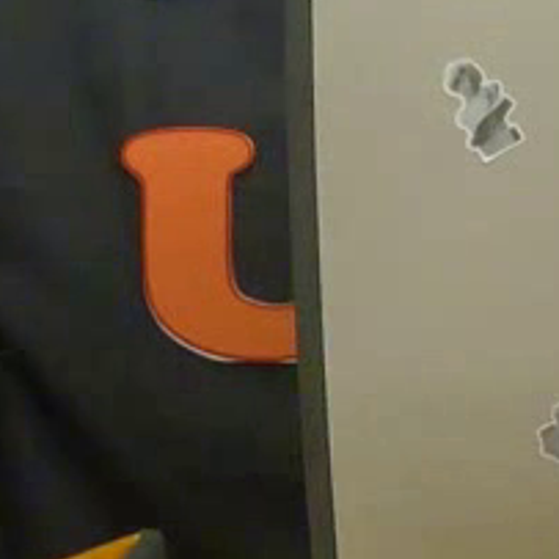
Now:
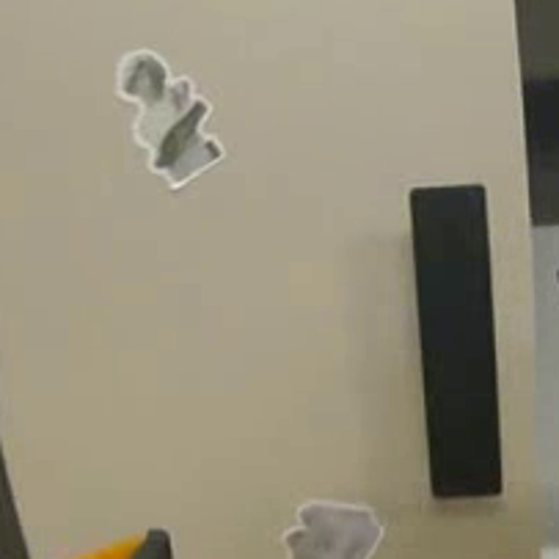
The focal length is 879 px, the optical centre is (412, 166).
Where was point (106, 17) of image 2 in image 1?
[438, 35]
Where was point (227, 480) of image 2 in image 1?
[503, 384]
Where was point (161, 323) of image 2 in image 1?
[469, 262]
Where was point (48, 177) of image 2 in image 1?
[389, 151]
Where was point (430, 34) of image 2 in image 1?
out of view
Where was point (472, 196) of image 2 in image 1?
out of view
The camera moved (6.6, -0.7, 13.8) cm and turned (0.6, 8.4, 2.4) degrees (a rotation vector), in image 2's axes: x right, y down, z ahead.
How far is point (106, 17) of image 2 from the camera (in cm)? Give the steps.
Same point in image 1: (438, 35)
Lens distortion: too large to triangulate
Depth by eye: about 34.1 cm
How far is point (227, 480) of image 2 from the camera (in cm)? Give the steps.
Same point in image 1: (503, 384)
Lens distortion: too large to triangulate
Depth by eye: about 35.2 cm
